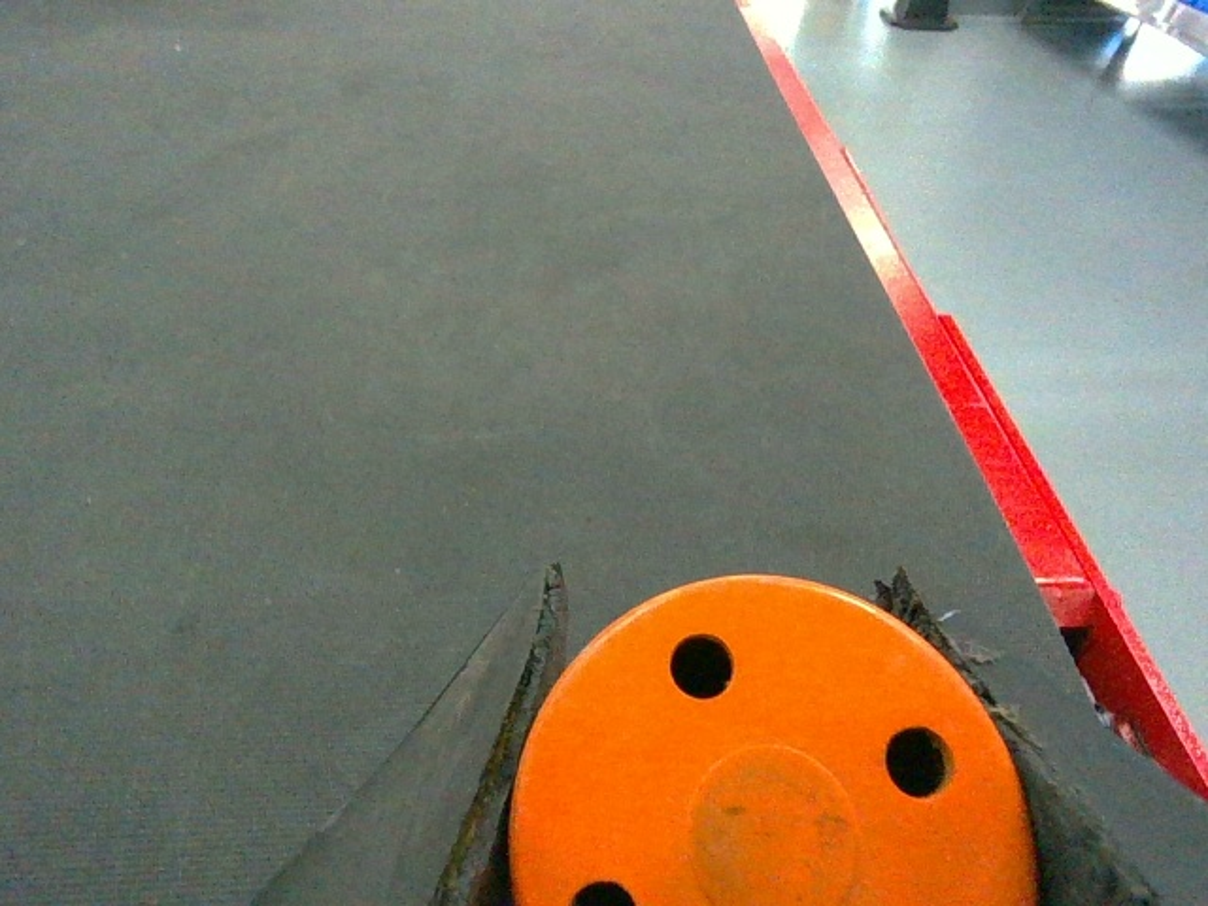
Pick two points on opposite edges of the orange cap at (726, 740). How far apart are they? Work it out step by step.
Actual span ~ 4.4 cm
Endpoints: (525, 740), (1005, 740)
Span in pixels = 1005 - 525 = 480 px
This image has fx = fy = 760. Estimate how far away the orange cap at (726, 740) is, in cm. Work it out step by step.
Depth = focal length * actual span / span in pixels = 760 * 4.4 / 480 = 7.0 cm
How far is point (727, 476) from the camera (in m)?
0.387
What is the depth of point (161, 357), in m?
0.425
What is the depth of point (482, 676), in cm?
7.6
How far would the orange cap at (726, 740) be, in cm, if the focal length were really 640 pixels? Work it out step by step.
Depth = focal length * actual span / span in pixels = 640 * 4.4 / 480 = 5.9 cm
